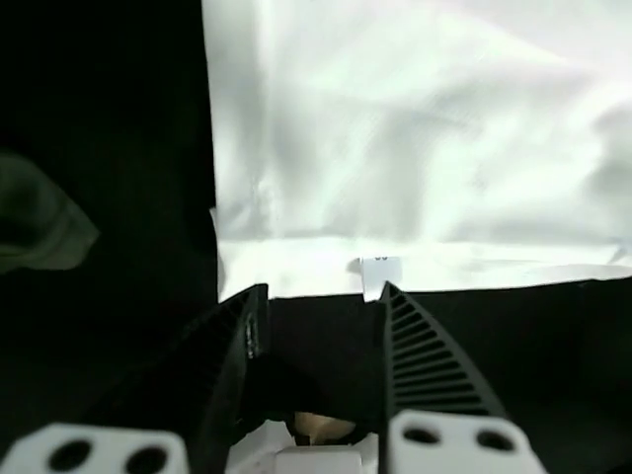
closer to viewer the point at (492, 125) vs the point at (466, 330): The point at (492, 125).
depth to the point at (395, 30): 5.7 inches.
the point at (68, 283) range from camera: 7.1 inches.
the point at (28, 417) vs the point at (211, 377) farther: The point at (28, 417).
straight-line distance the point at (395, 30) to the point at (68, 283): 6.1 inches.
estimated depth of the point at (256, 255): 6.6 inches.
